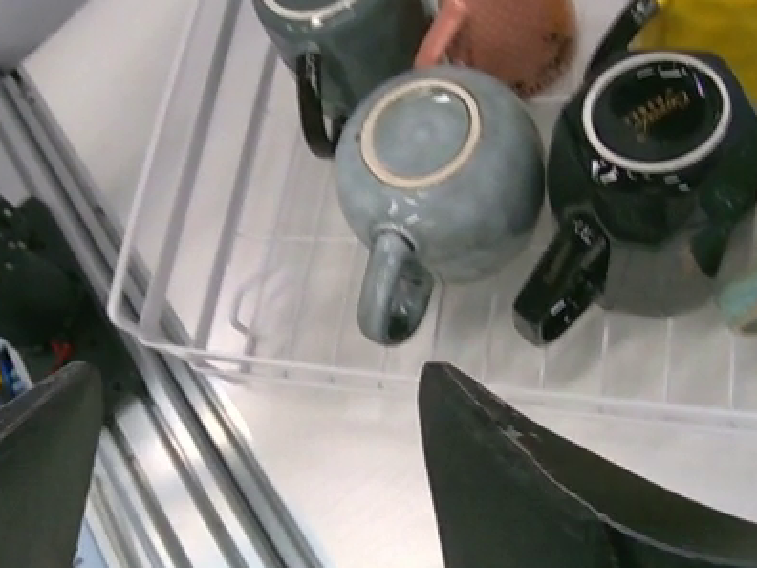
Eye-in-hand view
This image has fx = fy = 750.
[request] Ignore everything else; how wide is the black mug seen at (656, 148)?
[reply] Maybe 73 millimetres.
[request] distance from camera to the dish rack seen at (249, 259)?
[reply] 496 millimetres from the camera.
